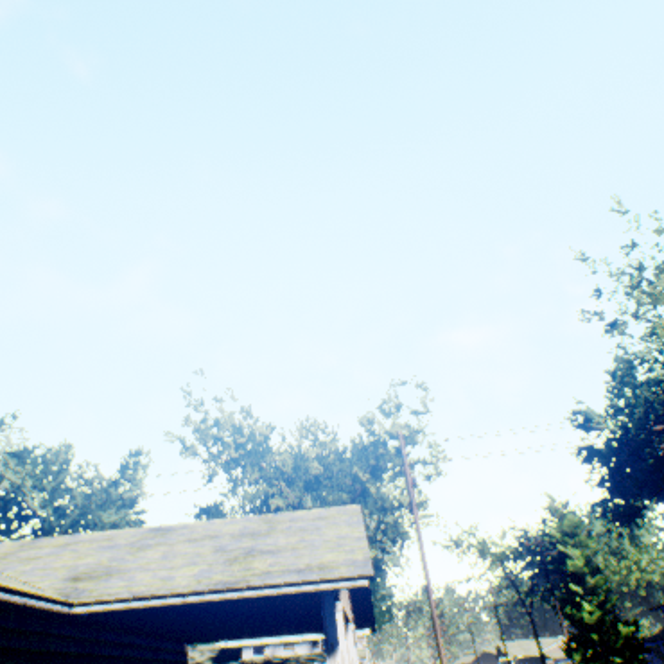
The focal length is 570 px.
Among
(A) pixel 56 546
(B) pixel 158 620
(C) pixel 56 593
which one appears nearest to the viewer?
(C) pixel 56 593

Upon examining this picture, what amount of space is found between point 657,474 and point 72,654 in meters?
74.7

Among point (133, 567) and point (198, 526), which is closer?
point (133, 567)

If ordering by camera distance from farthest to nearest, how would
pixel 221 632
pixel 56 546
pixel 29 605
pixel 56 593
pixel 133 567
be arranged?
pixel 221 632 → pixel 56 546 → pixel 133 567 → pixel 56 593 → pixel 29 605

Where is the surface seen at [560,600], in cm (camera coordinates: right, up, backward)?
(2299, -2780, -6378)

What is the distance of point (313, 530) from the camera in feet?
38.4

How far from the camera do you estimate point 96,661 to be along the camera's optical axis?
11.4 m

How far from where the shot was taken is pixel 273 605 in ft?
35.1

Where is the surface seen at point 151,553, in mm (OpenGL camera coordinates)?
(-3546, -4292, -11017)

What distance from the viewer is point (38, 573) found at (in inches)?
404

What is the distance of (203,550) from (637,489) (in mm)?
80295

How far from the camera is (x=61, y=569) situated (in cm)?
1037

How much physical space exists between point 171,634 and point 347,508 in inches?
213

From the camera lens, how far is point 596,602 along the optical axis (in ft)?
203

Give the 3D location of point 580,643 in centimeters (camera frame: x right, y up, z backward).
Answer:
(2449, -3158, -6294)

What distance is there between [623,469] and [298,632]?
7342 cm

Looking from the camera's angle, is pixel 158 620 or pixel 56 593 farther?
pixel 158 620

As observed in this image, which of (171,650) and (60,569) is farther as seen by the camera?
(171,650)

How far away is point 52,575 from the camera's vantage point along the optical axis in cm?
1001

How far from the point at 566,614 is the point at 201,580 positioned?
64084mm

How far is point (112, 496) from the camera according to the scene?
253 feet

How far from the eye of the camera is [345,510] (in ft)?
44.9

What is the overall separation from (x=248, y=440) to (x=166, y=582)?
30435 millimetres
